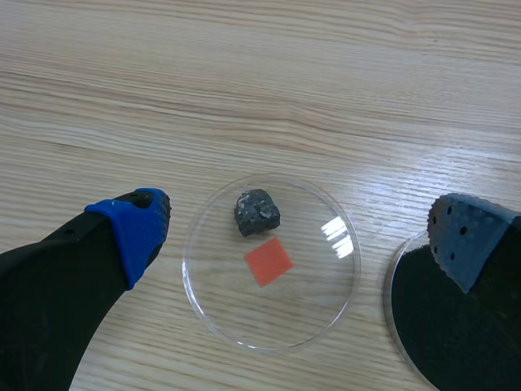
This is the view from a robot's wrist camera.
Let's figure out how wide the orange tape square is.
A: 10 mm
B: 21 mm
-> B
